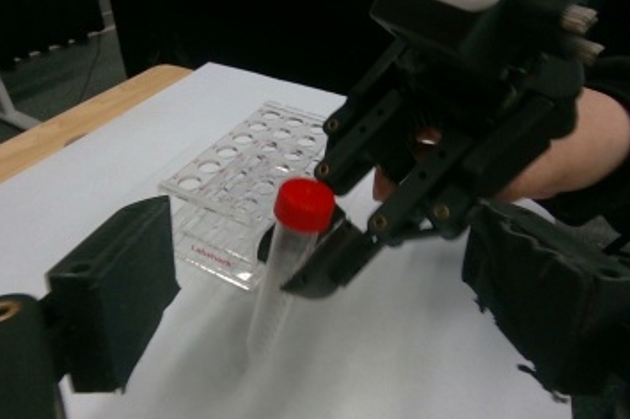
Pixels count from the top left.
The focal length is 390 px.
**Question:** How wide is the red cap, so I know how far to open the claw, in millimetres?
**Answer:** It measures about 20 millimetres.

